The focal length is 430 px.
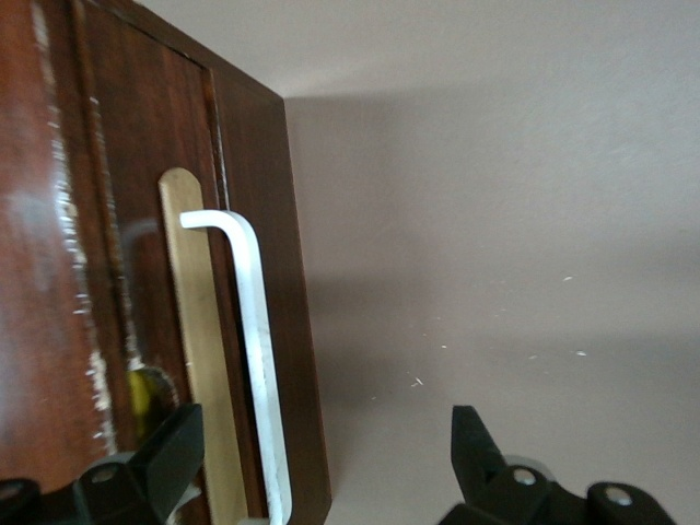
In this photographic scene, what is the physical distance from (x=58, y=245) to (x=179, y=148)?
7.8cm

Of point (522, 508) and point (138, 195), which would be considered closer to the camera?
point (522, 508)

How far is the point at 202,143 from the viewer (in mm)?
221

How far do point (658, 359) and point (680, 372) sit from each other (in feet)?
0.05

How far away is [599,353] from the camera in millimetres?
298

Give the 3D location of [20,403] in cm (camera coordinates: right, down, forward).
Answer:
(-12.3, 5.0, 15.5)

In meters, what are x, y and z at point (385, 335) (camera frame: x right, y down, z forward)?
(0.025, 0.054, 0.336)

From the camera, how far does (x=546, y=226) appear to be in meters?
0.30

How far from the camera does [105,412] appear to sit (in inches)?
5.88

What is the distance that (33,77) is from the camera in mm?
138

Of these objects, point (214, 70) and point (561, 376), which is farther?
point (561, 376)

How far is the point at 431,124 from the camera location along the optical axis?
0.31 m

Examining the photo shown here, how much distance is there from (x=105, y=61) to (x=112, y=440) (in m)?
0.14

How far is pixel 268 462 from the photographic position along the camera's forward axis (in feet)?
0.66

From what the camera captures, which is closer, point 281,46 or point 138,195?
point 138,195

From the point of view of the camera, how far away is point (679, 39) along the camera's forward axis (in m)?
0.27

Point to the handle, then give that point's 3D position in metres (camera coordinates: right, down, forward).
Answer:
(264, 362), at (-0.042, 0.045, 0.198)

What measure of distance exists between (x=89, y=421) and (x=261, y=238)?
0.15 m
